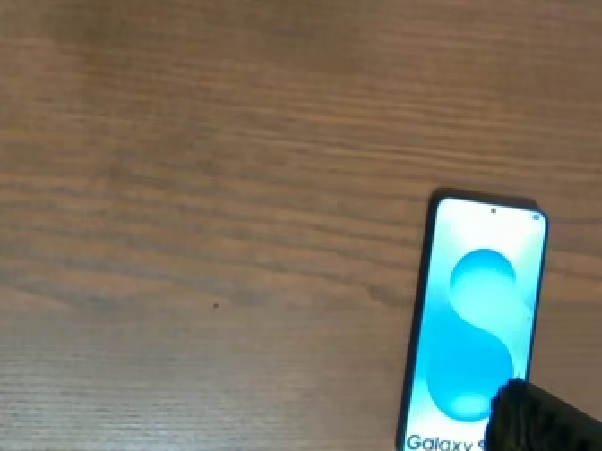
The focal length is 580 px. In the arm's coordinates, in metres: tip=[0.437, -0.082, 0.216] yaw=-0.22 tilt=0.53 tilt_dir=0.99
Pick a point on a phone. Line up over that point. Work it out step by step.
Phone: pixel (486, 229)
Going straight down, the gripper lands at: (140, 285)
Error right in the image ~ 0.201 m
Error up in the image ~ 0.032 m
Image right, in the arm's axes = (cos(yaw), sin(yaw)) = (cos(-0.22), sin(-0.22)) = (0.976, -0.218)
Image up, in the arm's axes = (-sin(yaw), cos(yaw)) = (0.218, 0.976)
Move = error right * image right + error up * image up = 0.201 * (0.976, -0.218) + 0.032 * (0.218, 0.976) = (0.203, -0.013) m
Goal = tip + move = (0.437, -0.082) + (0.203, -0.013) = (0.640, -0.095) m
Length of the move = sqrt(0.203**2 + (-0.013)**2) = 0.203 m
Lined up already (within 0.02 m)? 0.203 >= 0.02, so no
